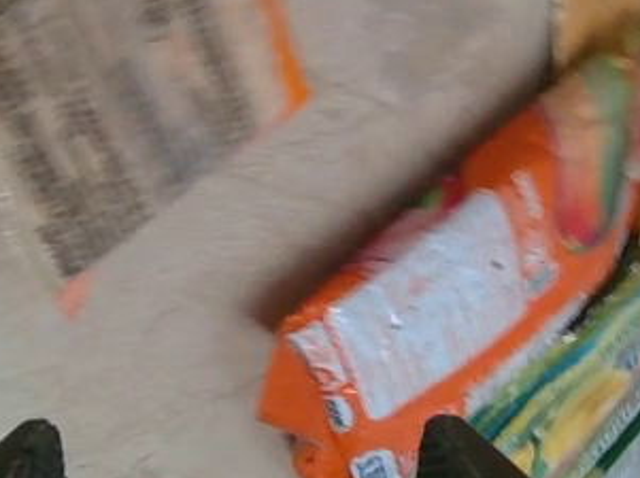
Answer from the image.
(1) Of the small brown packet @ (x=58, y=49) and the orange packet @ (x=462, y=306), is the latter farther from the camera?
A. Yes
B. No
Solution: A
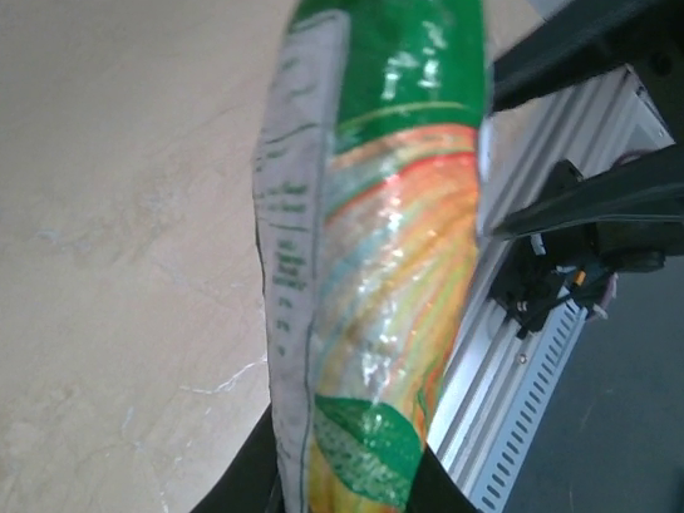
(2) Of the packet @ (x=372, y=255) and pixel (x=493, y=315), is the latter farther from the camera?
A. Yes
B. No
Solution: A
